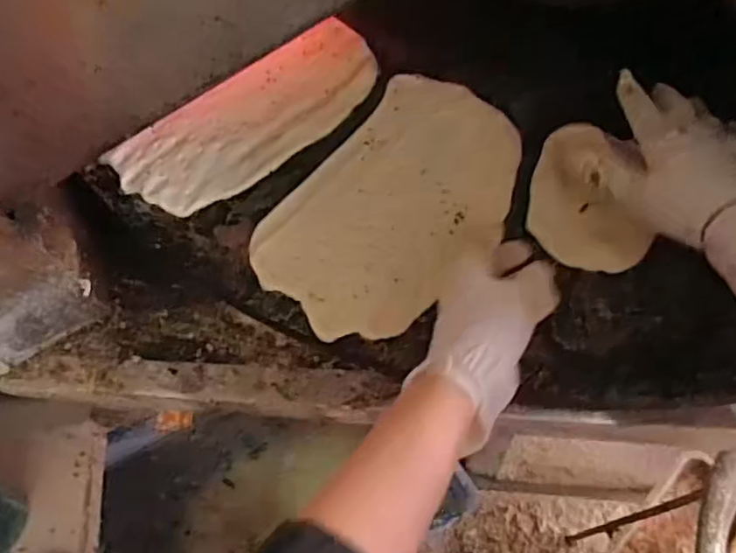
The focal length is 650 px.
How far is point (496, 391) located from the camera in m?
0.37

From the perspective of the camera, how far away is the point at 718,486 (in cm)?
63.5

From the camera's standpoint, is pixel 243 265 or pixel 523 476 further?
pixel 523 476

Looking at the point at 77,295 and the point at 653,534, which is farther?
the point at 653,534

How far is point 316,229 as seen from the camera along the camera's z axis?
0.52 m

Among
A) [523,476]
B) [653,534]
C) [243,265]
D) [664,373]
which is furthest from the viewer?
[523,476]

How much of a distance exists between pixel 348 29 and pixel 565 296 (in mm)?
311

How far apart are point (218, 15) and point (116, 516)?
667 mm

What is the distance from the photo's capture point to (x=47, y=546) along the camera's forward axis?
1.822 feet

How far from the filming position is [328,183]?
21.25 inches

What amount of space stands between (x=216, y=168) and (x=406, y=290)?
193 millimetres

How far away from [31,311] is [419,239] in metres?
0.31

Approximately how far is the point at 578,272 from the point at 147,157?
14.35 inches

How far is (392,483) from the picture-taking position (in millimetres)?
313

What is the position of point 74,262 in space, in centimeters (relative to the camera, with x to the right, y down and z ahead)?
(-23.1, -1.1, 51.6)

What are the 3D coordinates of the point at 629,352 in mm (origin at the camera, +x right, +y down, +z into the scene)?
(188, 54, 470)

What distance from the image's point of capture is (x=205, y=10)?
416mm

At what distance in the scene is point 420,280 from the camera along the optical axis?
0.50 metres

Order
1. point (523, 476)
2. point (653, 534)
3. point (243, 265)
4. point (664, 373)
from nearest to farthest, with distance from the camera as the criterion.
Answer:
1. point (664, 373)
2. point (243, 265)
3. point (653, 534)
4. point (523, 476)

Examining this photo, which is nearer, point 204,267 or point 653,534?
point 204,267

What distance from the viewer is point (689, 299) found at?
47.5 cm

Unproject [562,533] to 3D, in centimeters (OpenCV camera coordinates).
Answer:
(37.9, 50.0, 127.6)

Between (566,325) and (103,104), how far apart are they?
1.159 ft
